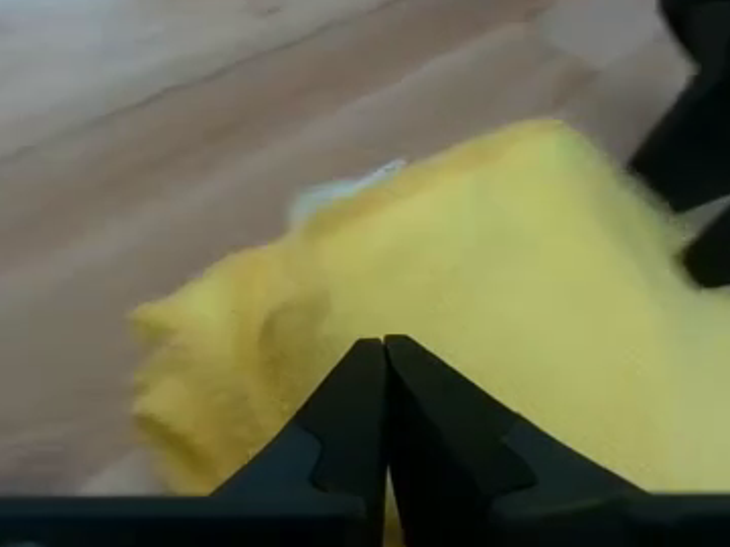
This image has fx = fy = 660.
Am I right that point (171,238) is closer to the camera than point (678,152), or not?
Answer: Yes.
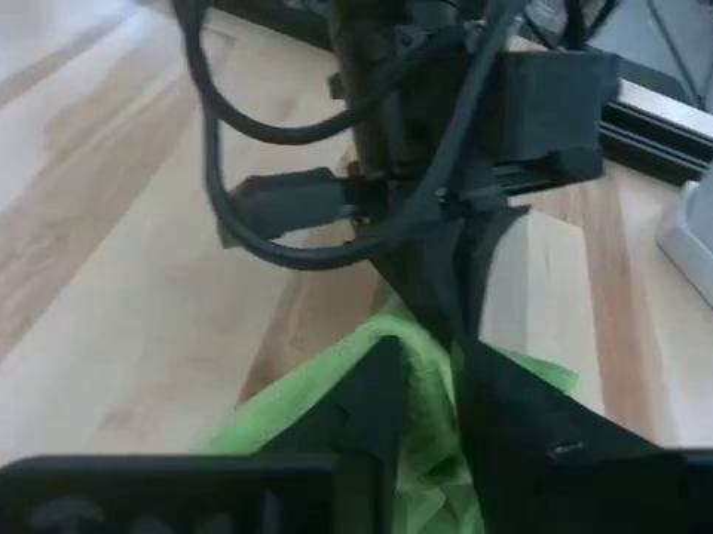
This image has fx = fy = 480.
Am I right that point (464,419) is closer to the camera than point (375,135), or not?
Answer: Yes.
